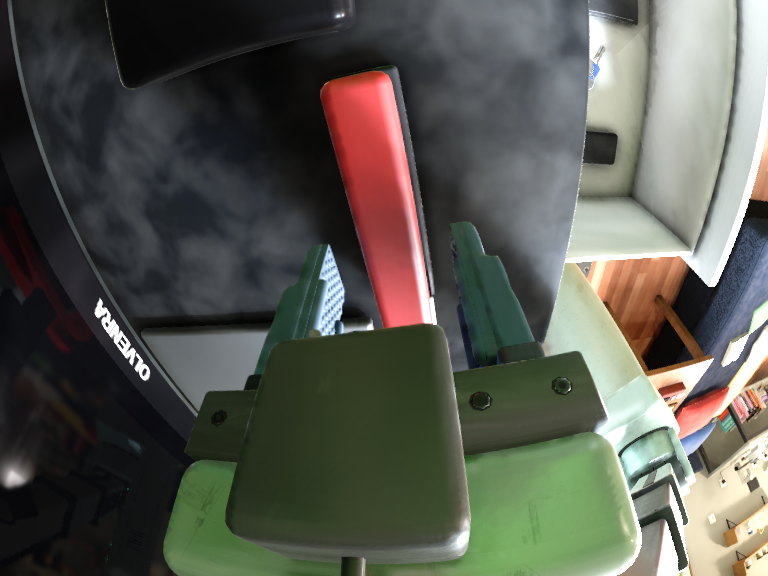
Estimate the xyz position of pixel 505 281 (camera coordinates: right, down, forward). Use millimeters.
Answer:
(40, -2, 108)

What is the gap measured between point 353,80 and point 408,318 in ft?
0.387

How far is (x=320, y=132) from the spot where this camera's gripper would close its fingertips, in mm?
86

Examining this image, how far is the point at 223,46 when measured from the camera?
11.2cm

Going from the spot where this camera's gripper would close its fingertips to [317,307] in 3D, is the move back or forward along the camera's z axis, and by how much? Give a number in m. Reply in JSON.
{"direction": "back", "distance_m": 0.039}

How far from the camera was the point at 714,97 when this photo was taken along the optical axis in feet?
0.669

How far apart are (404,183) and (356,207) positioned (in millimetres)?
23

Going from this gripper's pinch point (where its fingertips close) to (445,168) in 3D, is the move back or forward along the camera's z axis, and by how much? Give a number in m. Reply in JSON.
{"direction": "forward", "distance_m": 0.032}

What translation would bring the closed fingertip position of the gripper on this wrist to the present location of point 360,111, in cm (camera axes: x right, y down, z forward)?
(-1.3, -5.2, -4.0)

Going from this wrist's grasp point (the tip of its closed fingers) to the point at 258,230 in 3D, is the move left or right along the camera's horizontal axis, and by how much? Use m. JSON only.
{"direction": "left", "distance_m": 0.087}

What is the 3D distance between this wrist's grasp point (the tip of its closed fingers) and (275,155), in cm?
9.7

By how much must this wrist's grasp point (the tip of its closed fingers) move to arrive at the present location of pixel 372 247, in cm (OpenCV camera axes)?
(-1.0, -0.5, -0.3)

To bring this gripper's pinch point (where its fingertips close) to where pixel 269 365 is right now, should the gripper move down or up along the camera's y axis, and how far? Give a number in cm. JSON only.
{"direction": "down", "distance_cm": 2.6}

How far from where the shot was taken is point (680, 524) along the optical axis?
0.807ft

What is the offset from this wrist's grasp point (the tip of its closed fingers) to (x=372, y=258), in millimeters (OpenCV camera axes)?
(-10, 0, 1)

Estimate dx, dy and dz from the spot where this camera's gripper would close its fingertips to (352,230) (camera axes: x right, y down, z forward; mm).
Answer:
(-24, -23, 59)

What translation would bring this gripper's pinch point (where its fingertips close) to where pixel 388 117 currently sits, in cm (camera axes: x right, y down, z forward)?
(-0.3, -5.1, -3.8)

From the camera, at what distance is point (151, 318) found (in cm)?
27.0

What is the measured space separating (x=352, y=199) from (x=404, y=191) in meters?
0.022

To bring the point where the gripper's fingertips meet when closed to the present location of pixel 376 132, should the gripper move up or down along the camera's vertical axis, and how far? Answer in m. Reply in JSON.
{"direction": "up", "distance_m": 0.046}
